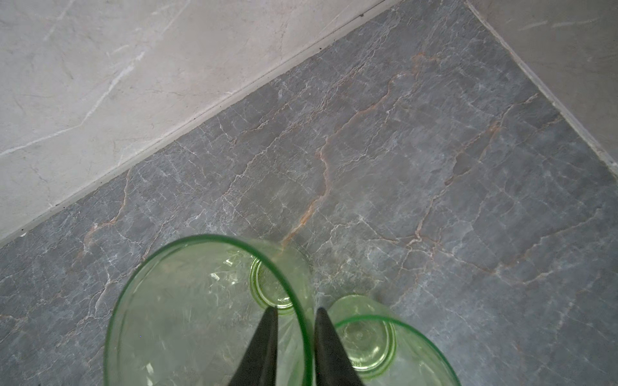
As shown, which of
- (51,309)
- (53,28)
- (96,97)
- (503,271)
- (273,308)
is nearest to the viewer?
(273,308)

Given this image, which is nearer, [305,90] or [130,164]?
[305,90]

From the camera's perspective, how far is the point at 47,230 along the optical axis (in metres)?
0.274

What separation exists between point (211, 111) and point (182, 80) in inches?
1.63

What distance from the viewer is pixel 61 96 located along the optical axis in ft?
0.636

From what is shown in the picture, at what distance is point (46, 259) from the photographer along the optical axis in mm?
267

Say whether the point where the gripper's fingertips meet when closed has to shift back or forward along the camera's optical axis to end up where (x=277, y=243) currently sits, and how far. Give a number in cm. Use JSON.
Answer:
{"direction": "forward", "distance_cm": 12.9}

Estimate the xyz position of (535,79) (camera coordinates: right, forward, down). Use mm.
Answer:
(231, 209, -103)

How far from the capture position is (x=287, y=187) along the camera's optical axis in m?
0.232

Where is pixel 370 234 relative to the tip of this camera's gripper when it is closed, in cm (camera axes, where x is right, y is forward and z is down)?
(7.4, 11.6, -1.3)

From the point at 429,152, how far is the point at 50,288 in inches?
17.80

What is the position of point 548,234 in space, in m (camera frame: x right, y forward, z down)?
(0.217, 0.186, 0.033)

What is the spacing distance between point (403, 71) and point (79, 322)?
44.4cm

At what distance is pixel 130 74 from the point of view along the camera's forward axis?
8.09 inches

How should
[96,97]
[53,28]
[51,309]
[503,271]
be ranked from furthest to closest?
[51,309], [96,97], [503,271], [53,28]

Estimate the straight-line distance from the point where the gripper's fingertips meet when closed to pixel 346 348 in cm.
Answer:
13.9

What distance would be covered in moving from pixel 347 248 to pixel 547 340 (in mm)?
168

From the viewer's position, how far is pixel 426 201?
20.7 centimetres

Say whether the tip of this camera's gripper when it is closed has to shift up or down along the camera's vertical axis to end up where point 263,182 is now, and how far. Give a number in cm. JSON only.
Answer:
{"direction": "up", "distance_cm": 6.2}

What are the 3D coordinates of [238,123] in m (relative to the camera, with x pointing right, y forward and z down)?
(-0.067, 0.255, -0.077)

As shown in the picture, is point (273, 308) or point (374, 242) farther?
point (374, 242)

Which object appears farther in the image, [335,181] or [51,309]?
[51,309]

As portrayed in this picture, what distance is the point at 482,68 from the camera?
0.218 m

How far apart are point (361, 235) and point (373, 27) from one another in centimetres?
22.0

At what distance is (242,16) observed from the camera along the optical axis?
0.208 meters

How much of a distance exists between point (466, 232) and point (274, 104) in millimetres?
228

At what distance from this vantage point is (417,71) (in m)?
0.229
